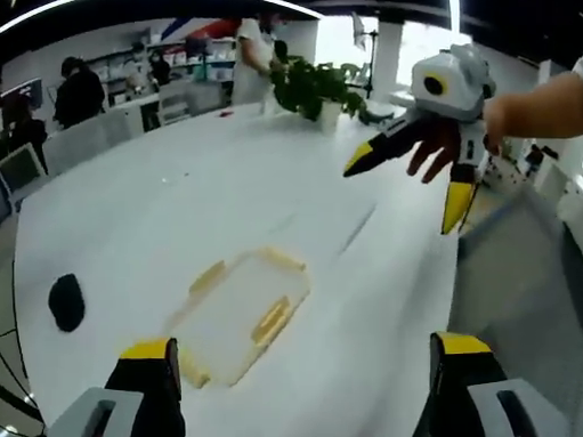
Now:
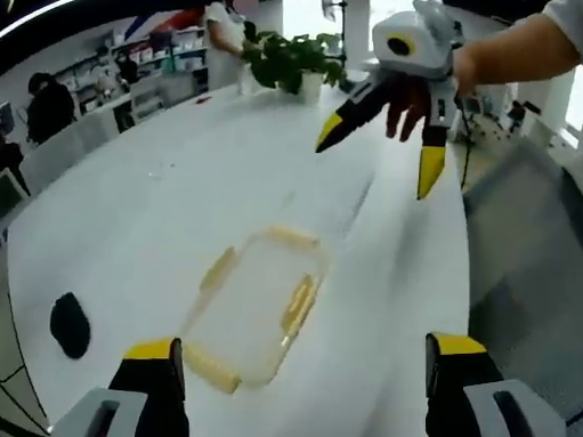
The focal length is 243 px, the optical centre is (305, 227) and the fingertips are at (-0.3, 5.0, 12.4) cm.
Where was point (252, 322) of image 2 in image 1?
[229, 330]
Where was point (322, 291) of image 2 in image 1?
[299, 313]
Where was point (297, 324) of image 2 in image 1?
[267, 339]
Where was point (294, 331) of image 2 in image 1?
[264, 344]
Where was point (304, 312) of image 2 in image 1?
[276, 329]
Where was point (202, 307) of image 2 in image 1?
[189, 310]
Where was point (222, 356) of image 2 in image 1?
[198, 355]
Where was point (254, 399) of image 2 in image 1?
[221, 398]
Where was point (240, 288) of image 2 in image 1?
[224, 298]
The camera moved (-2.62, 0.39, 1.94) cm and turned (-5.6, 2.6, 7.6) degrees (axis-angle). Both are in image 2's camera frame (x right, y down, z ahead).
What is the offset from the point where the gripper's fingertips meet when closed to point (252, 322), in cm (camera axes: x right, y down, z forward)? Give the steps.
Match in image 1: (229, 330)
Lens distortion: too large to triangulate
Estimated depth ~ 23.0 cm
Right of the camera ~ -5.3 cm
Down from the camera ~ 9.6 cm
Offset = (right, down, depth) - fingertips = (-5.3, 9.6, 23.0) - (-0.3, 5.0, 12.4) = (-5.0, 4.6, 10.6) cm
Between the fingers? no
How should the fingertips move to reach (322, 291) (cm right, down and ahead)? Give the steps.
Match in image 1: (299, 313)
Lens distortion: small
Corrected for the turn = (299, 313) rotated by (5.6, -2.6, -7.6) degrees = (298, 288)
Shift in x = 298 - 322 = -24 px
Pixels from centre = 298 - 305 = -7 px
Depth = (focal length * move right - pixels from centre * move ahead) / shift = (243 * (-2.62) - (-7) * 1.94) / (-24) = (-636.66 - (-13.58)) / (-24) = -623.08 / (-24) = 26.0 cm
Right of the camera ~ 1.9 cm
Down from the camera ~ 7.0 cm
Offset = (right, down, depth) - fingertips = (1.9, 7.0, 26.0) - (-0.3, 5.0, 12.4) = (2.2, 2.0, 13.6) cm
Between the fingers? no
